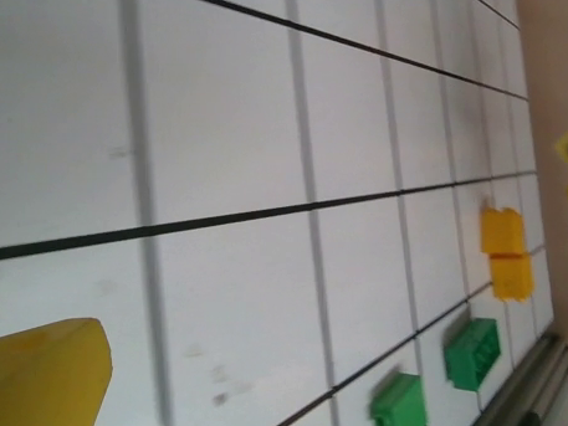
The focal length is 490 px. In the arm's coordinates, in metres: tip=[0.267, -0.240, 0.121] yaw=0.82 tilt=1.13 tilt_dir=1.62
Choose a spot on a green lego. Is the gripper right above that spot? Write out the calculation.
Green lego: at (399, 405)
Where the gripper would land: (57, 321)
Gap right in the image ≈ 0.197 m
Gap up in the image ≈ -0.057 m
Image right, in the arm's axes = (cos(yaw), sin(yaw)) = (cos(0.82), sin(0.82)) = (0.682, 0.731)
Image up, in the arm's axes = (-sin(yaw), cos(yaw)) = (-0.731, 0.682)
Move = gap right × image right + gap up × image up = 0.197 × (0.682, 0.731) + (-0.057) × (-0.731, 0.682) = (0.176, 0.105) m
Goal = tip + move = (0.267, -0.240) + (0.176, 0.105) = (0.443, -0.135) m
Length of the move = √(0.176² + 0.105²) = 0.205 m
Lined up (within 0.02 m)? 0.205 ≥ 0.02, so no
